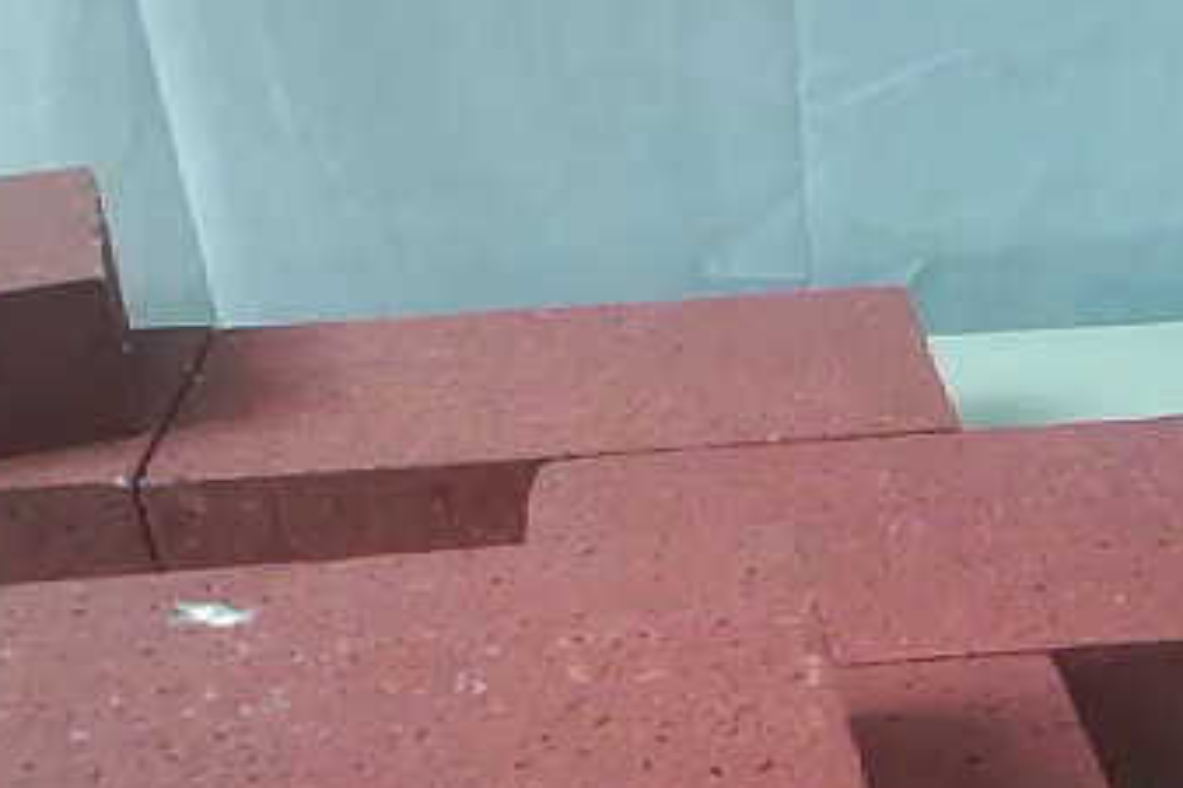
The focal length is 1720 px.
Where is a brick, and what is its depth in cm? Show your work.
Pixel: (383, 432)
Opposite edges: (159, 452), (945, 400)
Apparent size = √((945 - 159)² + (452 - 400)²) = 788 px
Physical size ≈ 23.3 cm
Distance = focal length × physical size / apparent size = 1720 × 23.3 / 788 = 50.9 cm
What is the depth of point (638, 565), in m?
0.341
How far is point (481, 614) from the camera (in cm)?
32.8
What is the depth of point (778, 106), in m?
0.683
